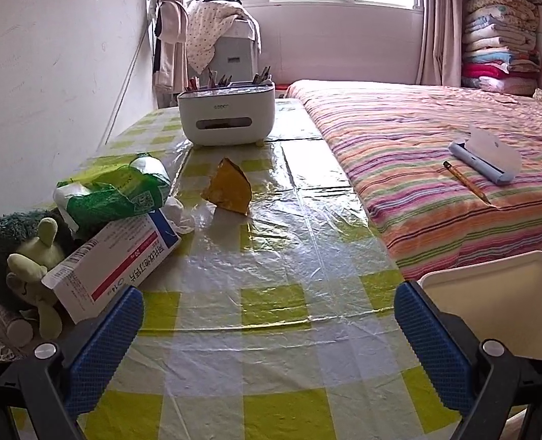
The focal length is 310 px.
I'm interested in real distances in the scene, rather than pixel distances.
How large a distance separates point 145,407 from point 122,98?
1.32 m

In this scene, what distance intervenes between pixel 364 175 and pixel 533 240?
13.05 inches

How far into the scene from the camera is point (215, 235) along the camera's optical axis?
367mm

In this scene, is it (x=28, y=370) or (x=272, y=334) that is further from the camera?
(x=272, y=334)

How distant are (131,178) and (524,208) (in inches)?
21.67

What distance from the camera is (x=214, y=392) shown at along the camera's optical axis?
194 mm

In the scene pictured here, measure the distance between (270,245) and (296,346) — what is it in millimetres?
137

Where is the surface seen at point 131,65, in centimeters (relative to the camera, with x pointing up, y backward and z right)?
(74.7, -128.8, -68.5)

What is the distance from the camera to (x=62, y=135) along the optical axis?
2.637 feet

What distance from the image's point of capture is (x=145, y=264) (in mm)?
284

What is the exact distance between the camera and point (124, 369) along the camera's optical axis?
20.5 centimetres

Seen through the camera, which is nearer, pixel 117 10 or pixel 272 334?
pixel 272 334

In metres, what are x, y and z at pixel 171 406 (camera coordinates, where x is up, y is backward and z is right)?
(-0.131, -0.182, -0.068)

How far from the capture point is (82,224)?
0.26m

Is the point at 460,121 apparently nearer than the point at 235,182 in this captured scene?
No

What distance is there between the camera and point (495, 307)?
0.956 ft

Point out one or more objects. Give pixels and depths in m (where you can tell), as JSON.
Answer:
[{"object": "striped cover", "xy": [421, 198], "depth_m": 0.414}, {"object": "medicine box", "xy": [116, 262], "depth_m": 0.251}, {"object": "white bin", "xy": [523, 308], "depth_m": 0.290}, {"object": "plush toy", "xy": [14, 252]}, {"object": "green bag", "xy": [116, 191], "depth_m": 0.272}, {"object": "yellow wrapper", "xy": [228, 189], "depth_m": 0.400}]

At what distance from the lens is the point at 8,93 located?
21.06 inches
